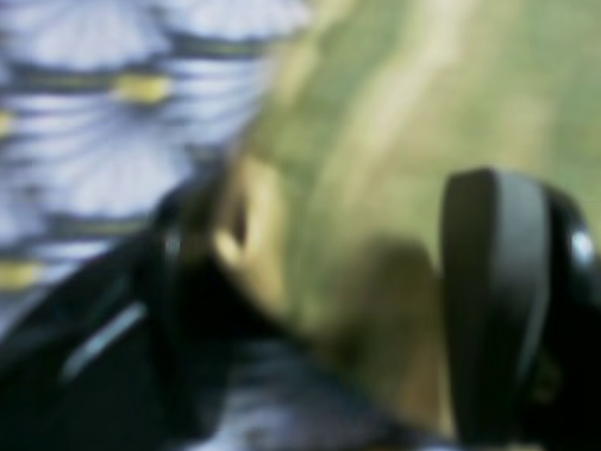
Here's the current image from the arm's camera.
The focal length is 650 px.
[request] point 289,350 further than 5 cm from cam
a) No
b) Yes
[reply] b)
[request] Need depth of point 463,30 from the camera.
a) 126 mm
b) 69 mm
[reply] a)
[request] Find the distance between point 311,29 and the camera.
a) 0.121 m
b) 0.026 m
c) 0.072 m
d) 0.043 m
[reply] a)
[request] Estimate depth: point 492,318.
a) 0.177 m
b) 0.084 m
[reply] b)
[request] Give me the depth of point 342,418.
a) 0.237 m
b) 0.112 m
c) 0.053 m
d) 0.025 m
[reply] b)
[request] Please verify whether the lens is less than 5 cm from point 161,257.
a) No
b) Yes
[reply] a)
